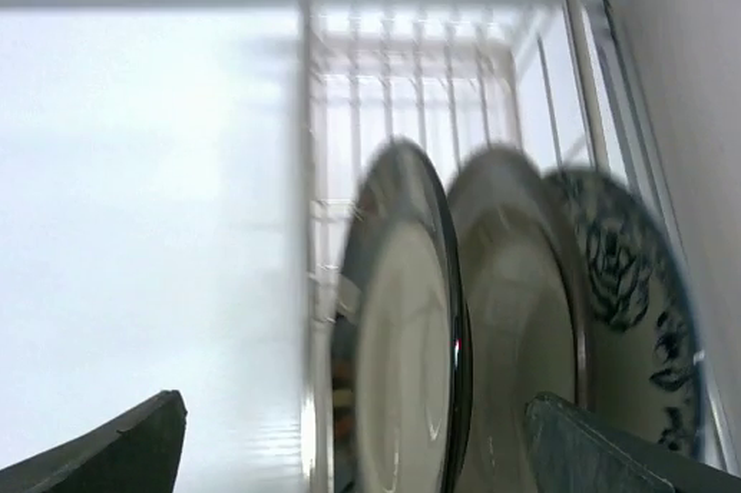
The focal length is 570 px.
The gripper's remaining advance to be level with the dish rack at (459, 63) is 0.40 m.
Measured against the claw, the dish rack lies right.
